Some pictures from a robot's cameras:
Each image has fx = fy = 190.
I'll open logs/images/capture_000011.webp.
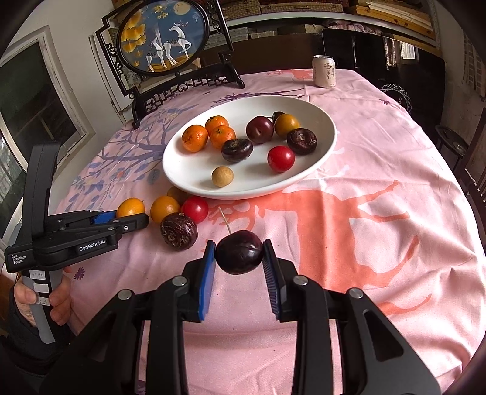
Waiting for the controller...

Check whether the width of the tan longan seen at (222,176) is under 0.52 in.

no

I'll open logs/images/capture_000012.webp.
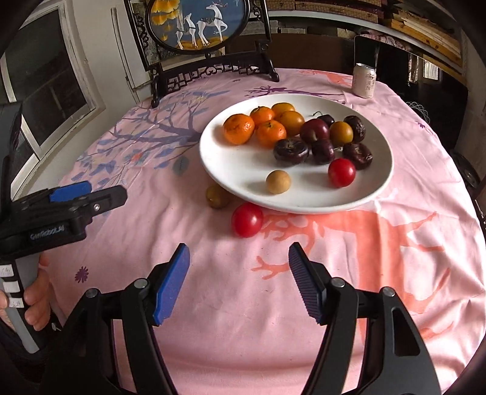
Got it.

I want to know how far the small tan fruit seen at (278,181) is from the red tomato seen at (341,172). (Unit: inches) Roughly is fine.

3 in

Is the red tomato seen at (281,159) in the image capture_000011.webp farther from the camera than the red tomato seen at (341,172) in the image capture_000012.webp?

yes

